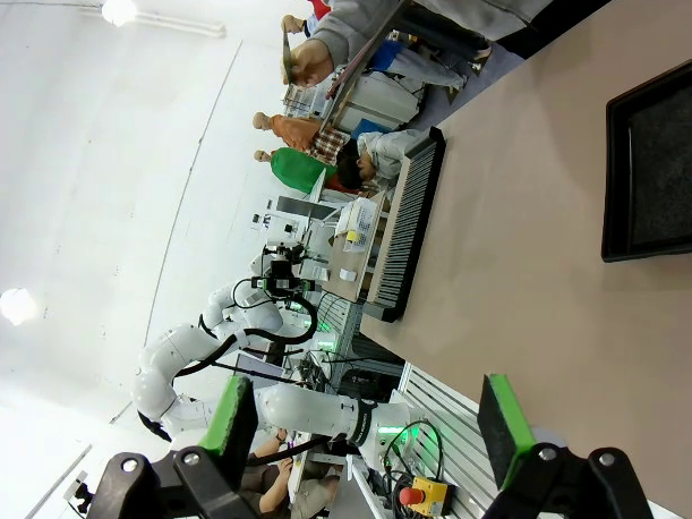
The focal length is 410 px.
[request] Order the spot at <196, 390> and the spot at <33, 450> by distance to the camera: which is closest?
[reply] the spot at <33, 450>
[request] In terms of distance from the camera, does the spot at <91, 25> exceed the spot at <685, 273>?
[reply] yes
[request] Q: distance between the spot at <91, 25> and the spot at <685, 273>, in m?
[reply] about 7.12 metres
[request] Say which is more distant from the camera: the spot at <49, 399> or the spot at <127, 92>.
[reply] the spot at <127, 92>
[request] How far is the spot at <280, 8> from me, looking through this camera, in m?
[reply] about 4.71 metres
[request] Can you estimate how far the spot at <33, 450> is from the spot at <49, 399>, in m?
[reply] about 1.31 metres
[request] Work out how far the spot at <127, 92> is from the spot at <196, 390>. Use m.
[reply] about 4.32 metres
